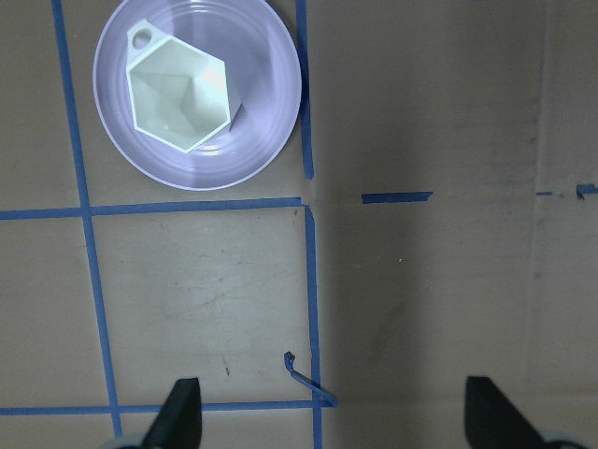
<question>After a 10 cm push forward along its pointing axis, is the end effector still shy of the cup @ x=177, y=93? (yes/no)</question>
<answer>yes</answer>
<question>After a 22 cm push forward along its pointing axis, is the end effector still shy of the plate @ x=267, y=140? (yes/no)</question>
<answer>yes</answer>
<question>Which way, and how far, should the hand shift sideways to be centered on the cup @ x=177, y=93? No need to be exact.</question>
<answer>My estimate is 14 cm left.</answer>
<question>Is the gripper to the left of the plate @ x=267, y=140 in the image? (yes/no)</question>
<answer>no</answer>
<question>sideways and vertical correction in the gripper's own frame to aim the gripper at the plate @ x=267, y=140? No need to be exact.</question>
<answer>Shift 5 cm left and 11 cm up.</answer>
